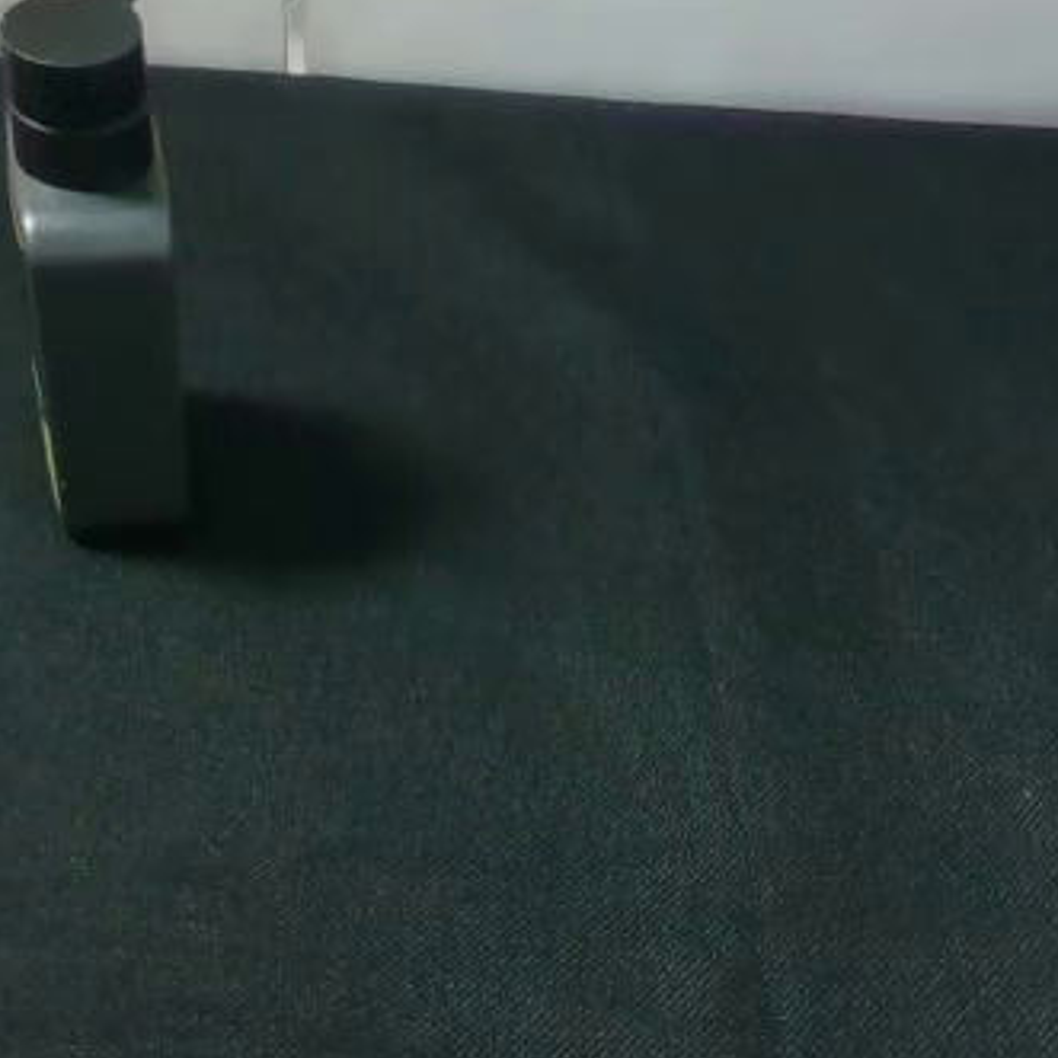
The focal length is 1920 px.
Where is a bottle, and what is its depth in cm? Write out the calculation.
Position in the image: (91, 202)
Endpoints: (22, 258), (172, 243)
Size in pixels = √((172 − 22)² + (258 − 243)²) = 151 px
Actual size ≈ 3.4 cm
Depth = focal length × actual size / size in pixels = 1920 × 3.4 / 151 = 43.2 cm
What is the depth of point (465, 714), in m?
0.490
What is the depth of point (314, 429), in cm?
55.7
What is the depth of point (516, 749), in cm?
48.3
